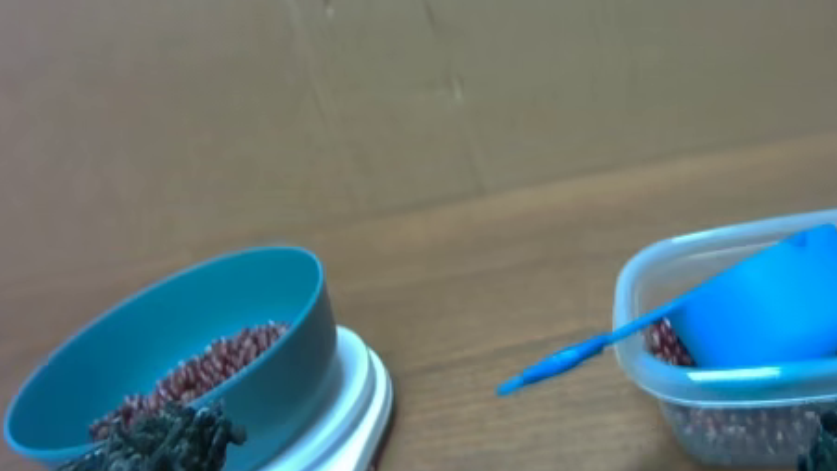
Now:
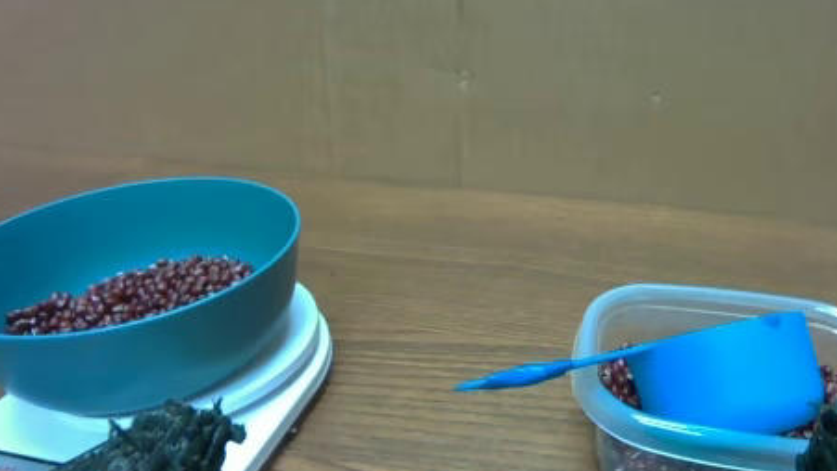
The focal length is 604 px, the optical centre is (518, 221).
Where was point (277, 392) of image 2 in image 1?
[345, 436]
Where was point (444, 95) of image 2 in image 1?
[442, 110]
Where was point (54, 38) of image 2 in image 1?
[81, 163]
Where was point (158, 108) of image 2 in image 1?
[188, 200]
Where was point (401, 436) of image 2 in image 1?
[474, 450]
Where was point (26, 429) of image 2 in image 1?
out of view
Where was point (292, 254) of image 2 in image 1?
[323, 304]
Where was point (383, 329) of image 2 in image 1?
[437, 351]
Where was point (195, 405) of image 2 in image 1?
[271, 468]
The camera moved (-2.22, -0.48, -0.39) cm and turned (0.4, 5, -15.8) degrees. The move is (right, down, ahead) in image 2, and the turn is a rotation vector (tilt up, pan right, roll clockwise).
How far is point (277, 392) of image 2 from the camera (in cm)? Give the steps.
Match in image 1: (345, 436)
Lens distortion: small
With the camera's turn undone = (345, 436) rotated by (-0.4, -5, 15.8) degrees = (231, 383)
Parallax in x = 231 - 277 = -46 px
Pixels from centre = 231 - 518 = -287 px
Depth = (focal length * move right - pixels from centre * move ahead) / parallax = (604 * (-2.22) - (-287) * (-0.39)) / (-46) = (-1340.88 - 111.93) / (-46) = -1452.81 / (-46) = 31.6 cm
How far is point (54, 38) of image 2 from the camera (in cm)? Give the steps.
Match in image 1: (81, 163)
Lens distortion: small
With the camera's turn undone = (81, 163) rotated by (-0.4, -5, 15.8) degrees = (31, 31)
Parallax in x = 31 - 54 = -23 px
Pixels from centre = 31 - 518 = -487 px
Depth = (focal length * move right - pixels from centre * move ahead) / parallax = (604 * (-2.22) - (-487) * (-0.39)) / (-23) = (-1340.88 - 189.93) / (-23) = -1530.81 / (-23) = 66.6 cm
